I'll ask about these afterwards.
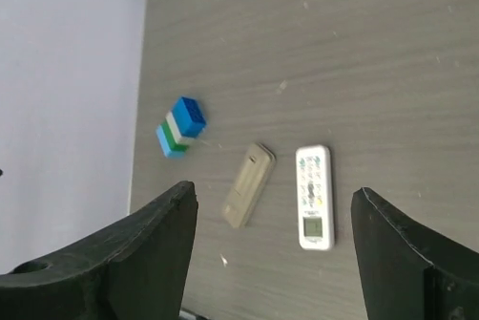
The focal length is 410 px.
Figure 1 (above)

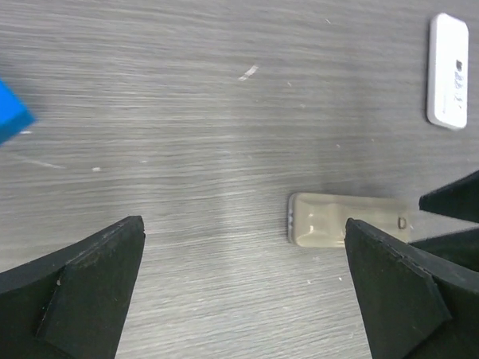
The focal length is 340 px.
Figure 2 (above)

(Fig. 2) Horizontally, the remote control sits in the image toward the right.
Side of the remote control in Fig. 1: right.
